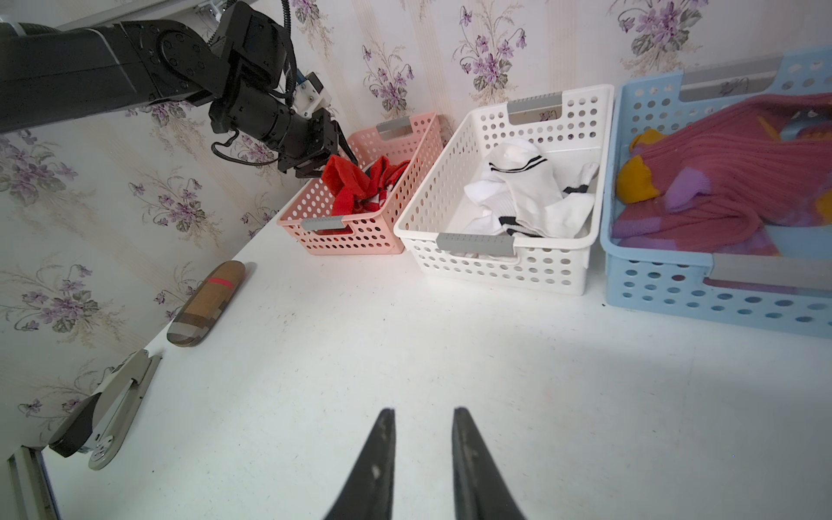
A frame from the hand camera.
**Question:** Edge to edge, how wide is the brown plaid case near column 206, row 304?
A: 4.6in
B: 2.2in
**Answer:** B

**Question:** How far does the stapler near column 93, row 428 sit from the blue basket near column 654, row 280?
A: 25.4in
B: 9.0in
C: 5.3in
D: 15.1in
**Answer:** A

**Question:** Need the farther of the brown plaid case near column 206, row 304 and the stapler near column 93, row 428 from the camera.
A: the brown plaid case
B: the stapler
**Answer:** A

